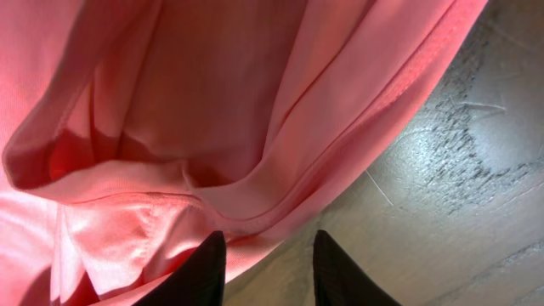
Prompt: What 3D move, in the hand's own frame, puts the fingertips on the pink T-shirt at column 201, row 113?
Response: left: 0.024 m / up: 0.043 m / forward: 0.022 m

